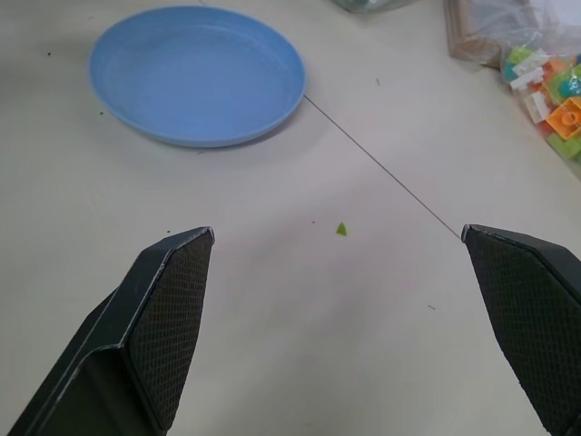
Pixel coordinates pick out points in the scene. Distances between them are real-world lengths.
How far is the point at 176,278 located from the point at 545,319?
0.246 feet

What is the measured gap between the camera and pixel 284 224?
0.292m

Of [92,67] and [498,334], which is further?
[92,67]

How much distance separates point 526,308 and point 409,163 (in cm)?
30.9

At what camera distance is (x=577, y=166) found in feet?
1.379

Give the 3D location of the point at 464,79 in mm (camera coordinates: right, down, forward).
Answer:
(239, -185, 475)

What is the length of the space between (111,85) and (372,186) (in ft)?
0.850

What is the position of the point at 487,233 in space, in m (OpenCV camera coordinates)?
(0.051, 0.004, 0.090)

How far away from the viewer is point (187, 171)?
29.8 cm

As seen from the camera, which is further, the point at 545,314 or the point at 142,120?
the point at 142,120

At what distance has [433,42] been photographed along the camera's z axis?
0.511 metres

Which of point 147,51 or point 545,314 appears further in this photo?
point 147,51

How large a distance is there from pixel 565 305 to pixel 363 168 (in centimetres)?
29.2

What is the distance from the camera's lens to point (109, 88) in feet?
1.056

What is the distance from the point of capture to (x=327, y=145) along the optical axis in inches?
13.93

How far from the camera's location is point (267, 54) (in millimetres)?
387

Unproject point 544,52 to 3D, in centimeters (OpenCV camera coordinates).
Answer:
(31.5, -20.2, 43.1)

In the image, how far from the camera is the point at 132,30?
0.351m

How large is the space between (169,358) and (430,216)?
0.307 m

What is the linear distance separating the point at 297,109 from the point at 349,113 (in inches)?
2.34

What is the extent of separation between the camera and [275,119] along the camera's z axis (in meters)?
0.340
